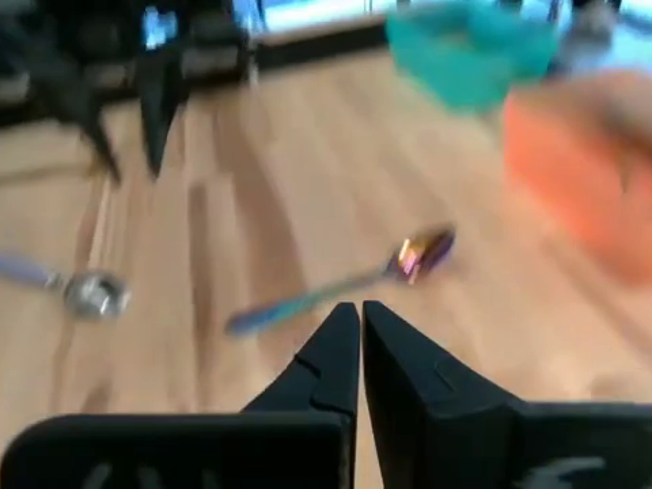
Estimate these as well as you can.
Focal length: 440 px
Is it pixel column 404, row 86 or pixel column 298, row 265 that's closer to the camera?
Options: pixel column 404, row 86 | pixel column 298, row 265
pixel column 298, row 265
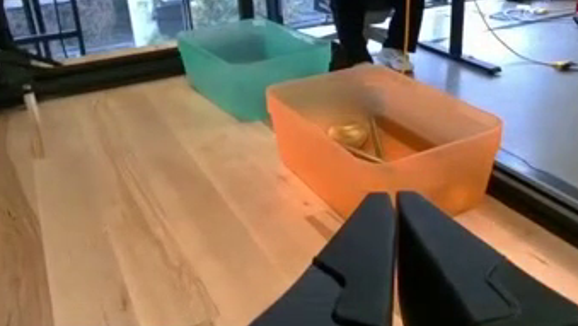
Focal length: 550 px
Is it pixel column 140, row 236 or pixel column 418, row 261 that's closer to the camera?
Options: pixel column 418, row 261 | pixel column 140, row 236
pixel column 418, row 261
